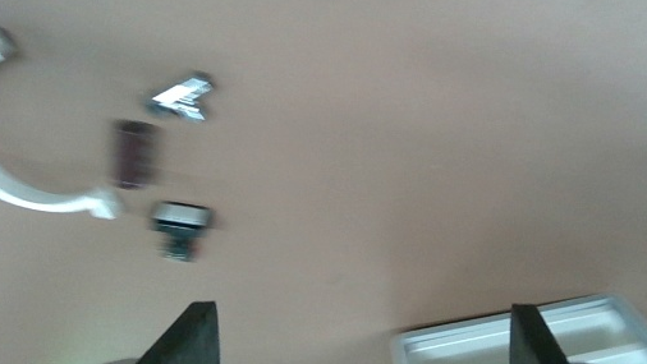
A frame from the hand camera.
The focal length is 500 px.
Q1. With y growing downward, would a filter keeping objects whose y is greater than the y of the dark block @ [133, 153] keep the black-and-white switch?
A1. yes

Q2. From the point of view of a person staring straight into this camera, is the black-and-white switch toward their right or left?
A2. right

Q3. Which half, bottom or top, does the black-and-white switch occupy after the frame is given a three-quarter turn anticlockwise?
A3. top

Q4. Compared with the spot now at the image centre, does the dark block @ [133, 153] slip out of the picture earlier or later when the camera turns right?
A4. earlier

